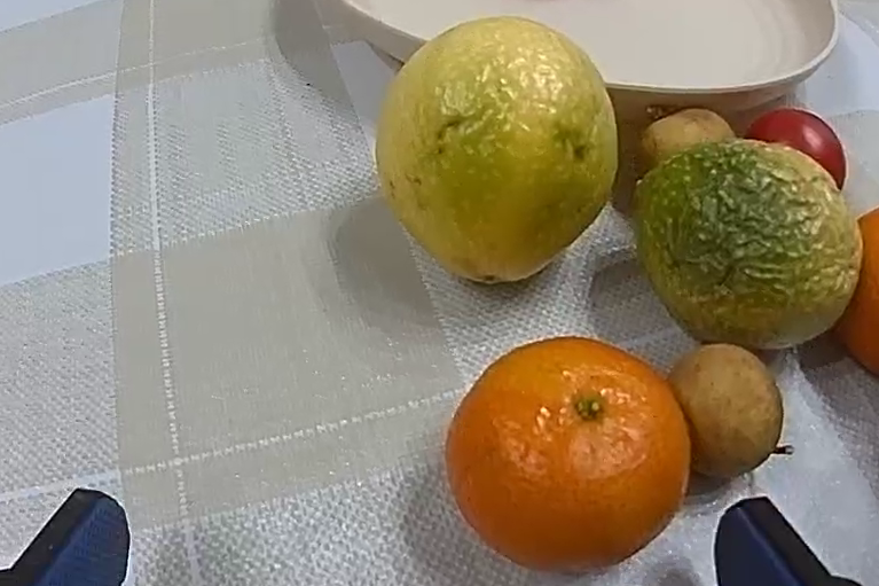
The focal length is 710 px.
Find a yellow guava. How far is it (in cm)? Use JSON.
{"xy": [496, 148], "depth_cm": 13.0}
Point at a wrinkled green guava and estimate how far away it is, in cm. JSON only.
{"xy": [748, 245], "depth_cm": 12.5}
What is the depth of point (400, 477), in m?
0.135
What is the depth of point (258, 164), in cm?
19.0
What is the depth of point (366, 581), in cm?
12.1
